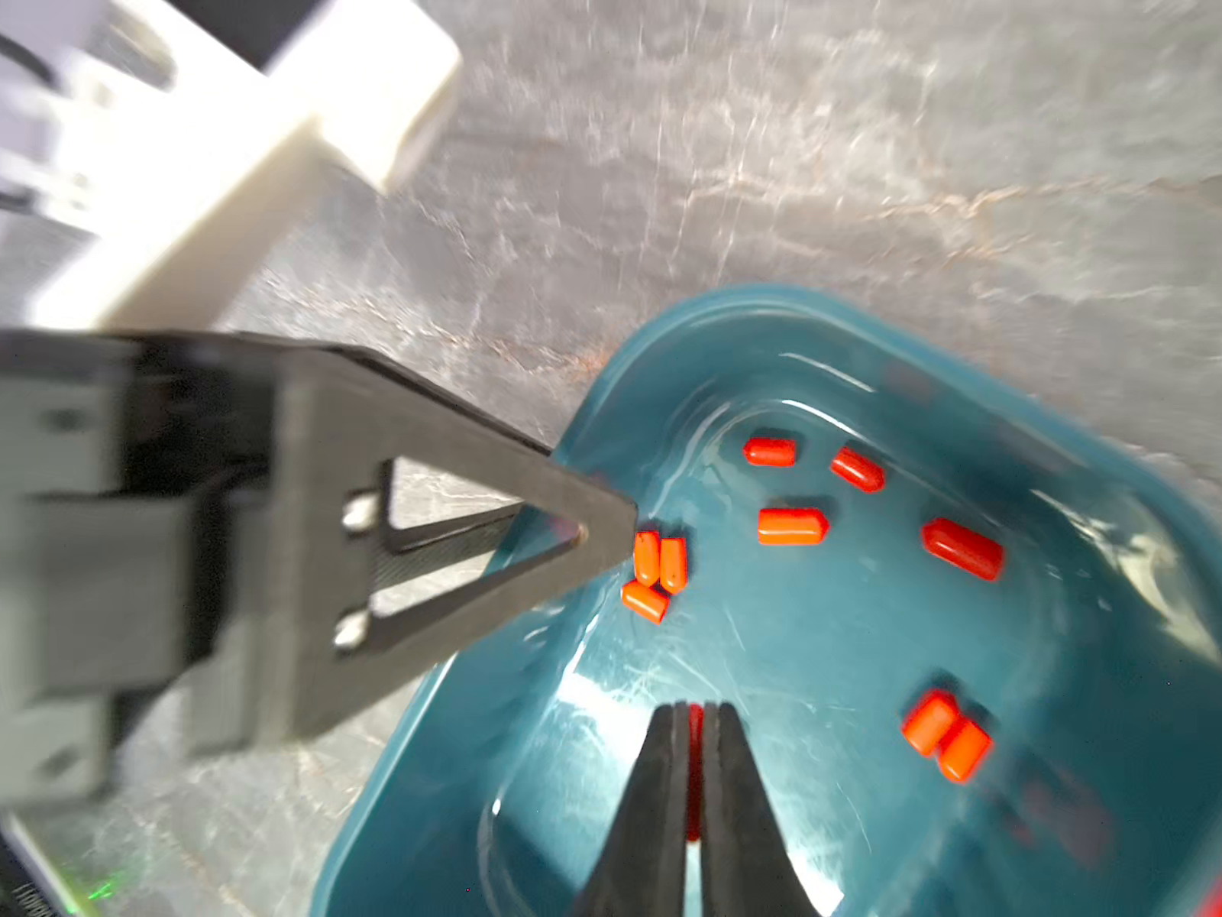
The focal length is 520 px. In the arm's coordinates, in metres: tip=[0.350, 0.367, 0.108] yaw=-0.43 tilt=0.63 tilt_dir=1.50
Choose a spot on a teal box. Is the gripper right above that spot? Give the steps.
Teal box: pixel (824, 635)
Where the gripper would land: (752, 634)
Offset right in the picture ~ 0.026 m
Offset up in the picture ~ 0.001 m
Picture right, in the arm's axes = (cos(yaw), sin(yaw)) = (cos(-0.43), sin(-0.43)) = (0.909, -0.417)
Picture up, in the arm's axes = (-sin(yaw), cos(yaw)) = (0.417, 0.909)
Move = offset right * picture right + offset up * picture up = 0.026 * (0.909, -0.417) + 0.001 * (0.417, 0.909) = (0.024, -0.010) m
Target = tip + move = (0.350, 0.367) + (0.024, -0.010) = (0.374, 0.357) m
Length of the move = sqrt(0.024**2 + (-0.010)**2) = 0.026 m
Lined up (within 0.02 m)? 0.026 >= 0.02, so no
